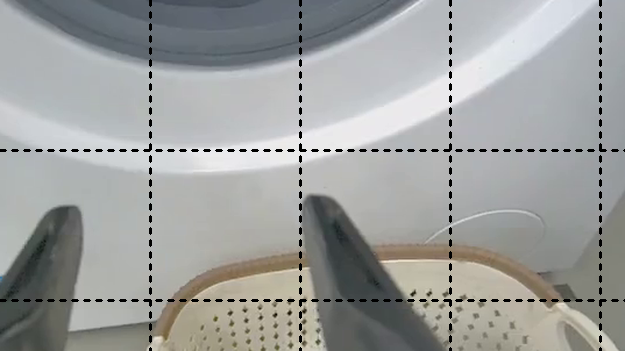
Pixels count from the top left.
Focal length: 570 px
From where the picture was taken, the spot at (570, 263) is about 0.605 m away.
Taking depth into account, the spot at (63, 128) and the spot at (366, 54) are 0.208 m apart.
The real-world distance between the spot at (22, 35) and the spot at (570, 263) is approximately 0.532 m.
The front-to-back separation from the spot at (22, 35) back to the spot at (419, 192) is 0.153 m.
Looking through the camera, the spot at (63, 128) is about 0.366 m away.
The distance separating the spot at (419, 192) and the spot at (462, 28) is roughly 0.135 m.
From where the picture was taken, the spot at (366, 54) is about 0.385 m away.
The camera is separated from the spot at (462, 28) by 0.386 m.
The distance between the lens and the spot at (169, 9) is 0.367 m.
